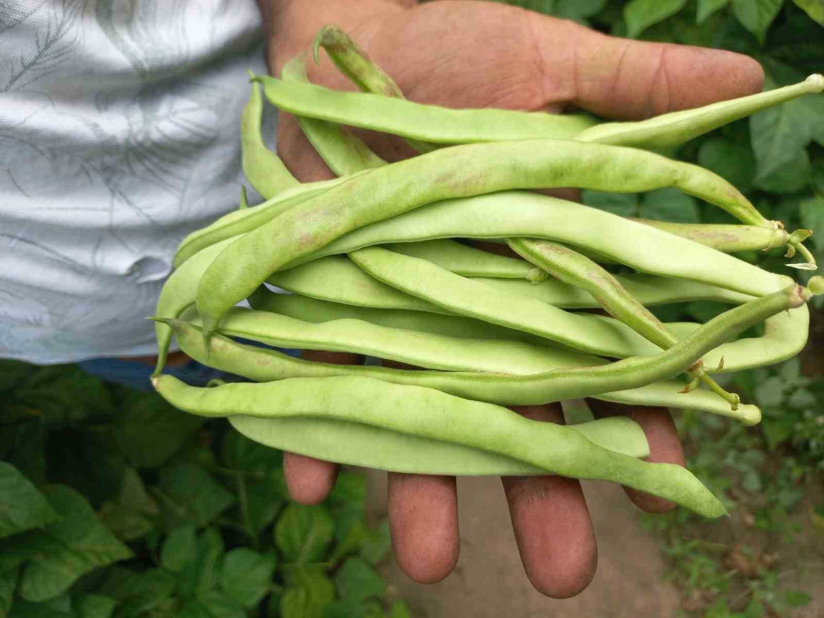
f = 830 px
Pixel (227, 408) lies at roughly 8.7 inches from the camera.
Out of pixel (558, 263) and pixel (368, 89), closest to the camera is pixel (558, 263).
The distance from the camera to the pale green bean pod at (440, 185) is 8.2 inches.
